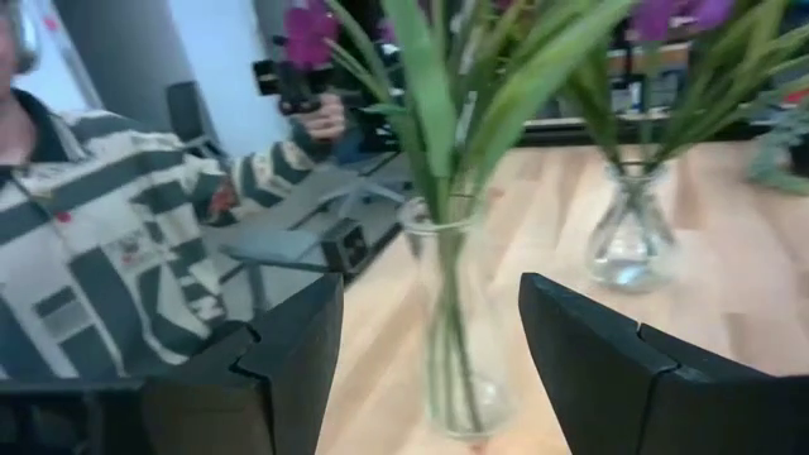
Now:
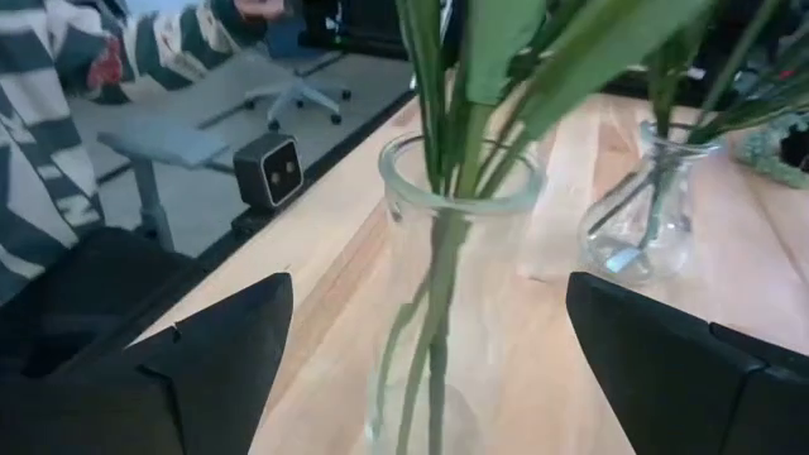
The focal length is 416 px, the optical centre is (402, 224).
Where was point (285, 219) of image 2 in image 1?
[359, 282]
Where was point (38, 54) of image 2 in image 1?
[180, 195]
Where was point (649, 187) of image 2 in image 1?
[631, 215]
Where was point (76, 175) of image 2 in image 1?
[205, 279]
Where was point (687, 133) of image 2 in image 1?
[641, 167]
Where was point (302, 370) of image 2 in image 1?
[380, 379]
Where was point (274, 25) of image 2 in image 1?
[338, 142]
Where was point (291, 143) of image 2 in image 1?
[359, 225]
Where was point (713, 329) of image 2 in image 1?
on the gripper
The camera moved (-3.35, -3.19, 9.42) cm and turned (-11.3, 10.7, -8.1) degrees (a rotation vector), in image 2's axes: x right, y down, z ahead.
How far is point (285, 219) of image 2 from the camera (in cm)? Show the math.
Same point in image 1: (359, 282)
Lens distortion: small
Without the rotation = (359, 282) rotated by (11.3, -10.7, 8.1) degrees = (276, 188)
Disparity in y = 188 - 219 = -31 px
Pixels from centre = 188 - 224 = -36 px
Depth = (focal length * move down - pixels from centre * move ahead) / disparity = (416 * (-3.19) - (-36) * 9.42) / (-31) = (-1327.04 - (-339.12)) / (-31) = -987.92 / (-31) = 31.9 cm
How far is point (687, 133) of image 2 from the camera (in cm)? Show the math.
Same point in image 1: (641, 167)
Lens distortion: small
Without the rotation = (641, 167) rotated by (11.3, -10.7, 8.1) degrees = (564, 117)
Disparity in x = 564 - 687 = -123 px
Pixels from centre = 564 - 402 = 162 px
Depth = (focal length * move right - pixels from centre * move ahead) / disparity = (416 * (-3.35) - 162 * 9.42) / (-123) = (-1393.6 - 1526.04) / (-123) = -2919.64 / (-123) = 23.7 cm
